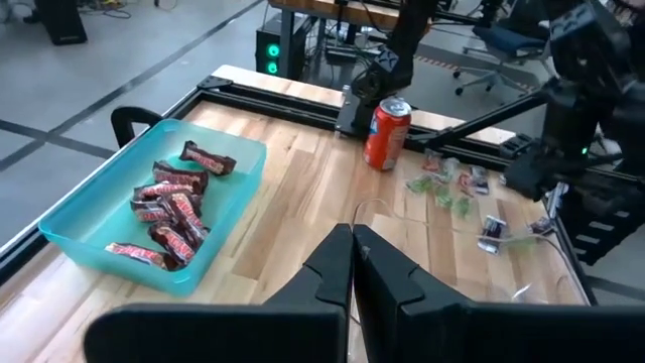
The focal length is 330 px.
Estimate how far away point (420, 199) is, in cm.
58.0
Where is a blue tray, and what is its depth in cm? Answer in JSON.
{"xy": [93, 221], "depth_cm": 44.0}
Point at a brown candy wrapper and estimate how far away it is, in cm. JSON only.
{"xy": [191, 177], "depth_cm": 49.8}
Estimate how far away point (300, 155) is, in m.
0.626
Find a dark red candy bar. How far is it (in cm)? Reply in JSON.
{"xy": [218, 164], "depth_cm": 53.7}
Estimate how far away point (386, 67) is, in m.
0.581
